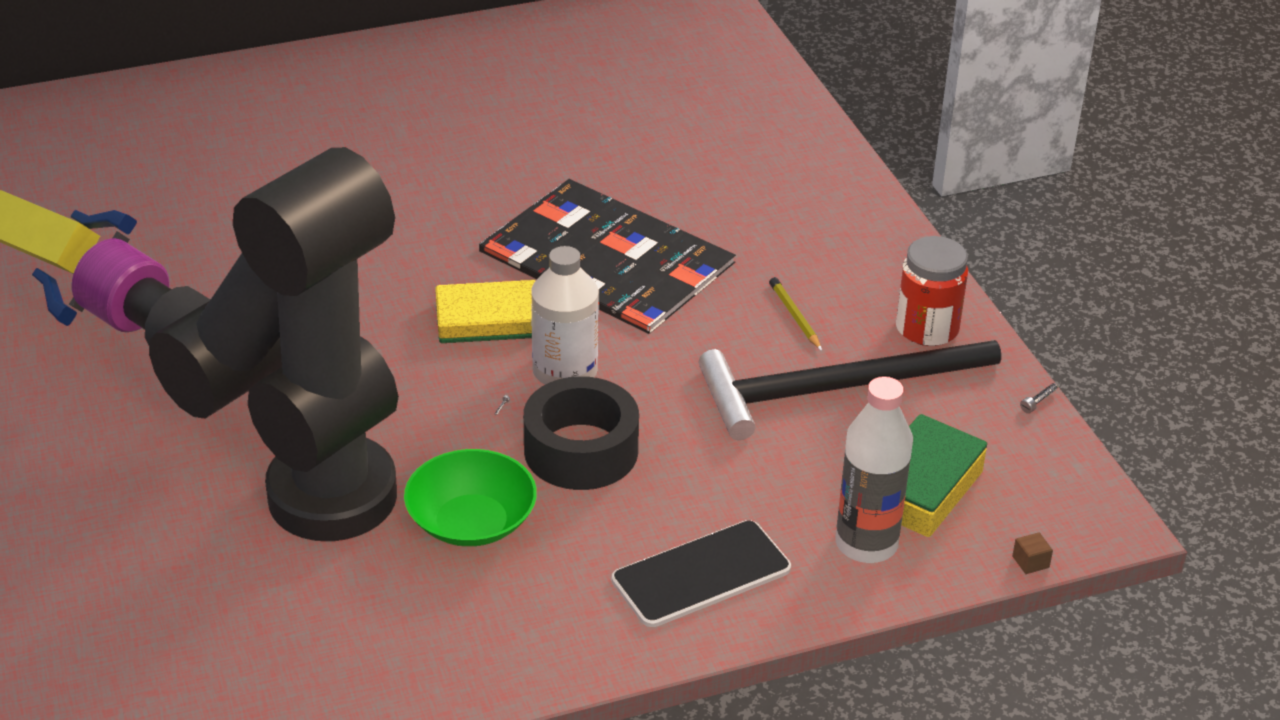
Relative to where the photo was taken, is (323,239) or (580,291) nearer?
(323,239)

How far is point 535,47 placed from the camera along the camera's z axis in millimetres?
2643

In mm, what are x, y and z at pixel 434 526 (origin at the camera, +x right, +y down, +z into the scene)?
(-190, 154, 1980)

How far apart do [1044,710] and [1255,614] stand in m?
0.376

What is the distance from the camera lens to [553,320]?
2.091m

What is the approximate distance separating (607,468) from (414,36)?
33.38 inches

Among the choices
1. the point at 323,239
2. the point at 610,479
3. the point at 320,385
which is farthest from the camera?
the point at 610,479

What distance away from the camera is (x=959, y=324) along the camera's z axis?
2.208 meters

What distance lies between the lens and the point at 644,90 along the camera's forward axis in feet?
8.441

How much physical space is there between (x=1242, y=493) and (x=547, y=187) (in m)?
1.363

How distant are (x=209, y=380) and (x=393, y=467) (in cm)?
18.8

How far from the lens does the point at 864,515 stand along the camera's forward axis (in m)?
1.929

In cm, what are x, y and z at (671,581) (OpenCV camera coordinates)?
(2.8, 20.0, 193.0)

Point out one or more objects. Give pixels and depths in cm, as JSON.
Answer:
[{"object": "bolt", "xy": [1031, 402], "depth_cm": 212.3}, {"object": "book", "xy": [613, 252], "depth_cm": 230.5}]

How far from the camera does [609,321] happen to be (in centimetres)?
223.0

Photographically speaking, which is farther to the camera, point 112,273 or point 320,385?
point 112,273

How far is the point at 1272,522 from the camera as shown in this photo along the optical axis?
125.34 inches

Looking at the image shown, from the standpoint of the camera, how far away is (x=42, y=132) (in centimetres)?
247.7
